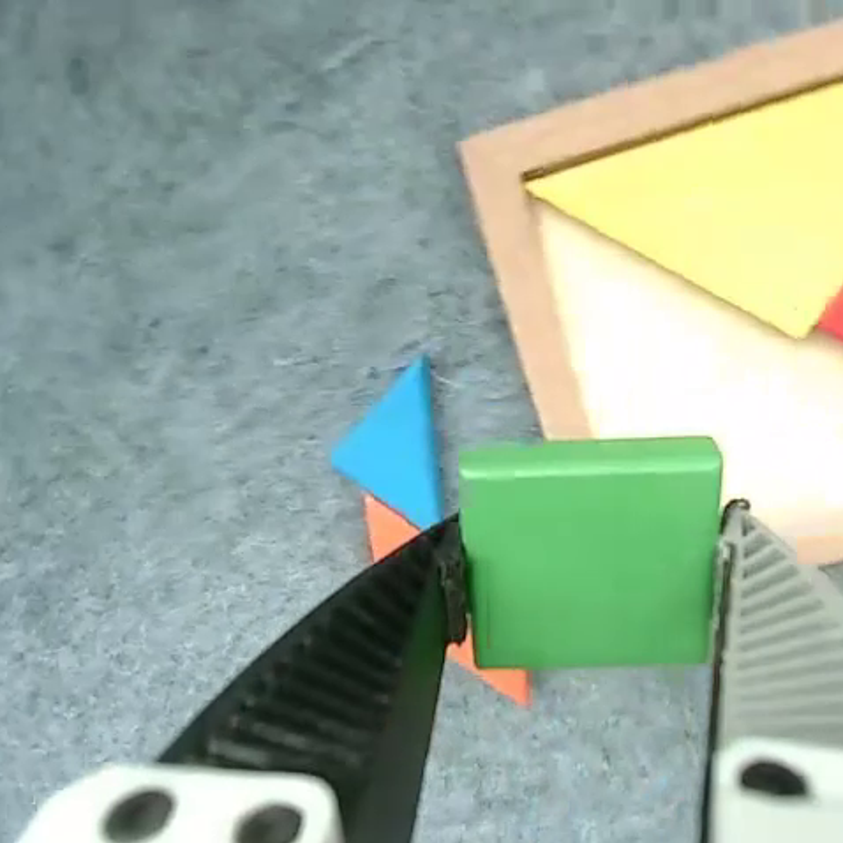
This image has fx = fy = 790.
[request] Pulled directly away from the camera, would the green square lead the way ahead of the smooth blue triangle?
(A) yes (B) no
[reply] (B) no
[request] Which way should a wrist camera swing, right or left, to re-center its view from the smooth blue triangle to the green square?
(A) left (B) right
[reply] (B) right
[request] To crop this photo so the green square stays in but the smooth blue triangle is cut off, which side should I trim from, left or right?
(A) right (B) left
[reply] (B) left
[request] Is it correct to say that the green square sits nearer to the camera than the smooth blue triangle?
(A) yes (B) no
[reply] (A) yes
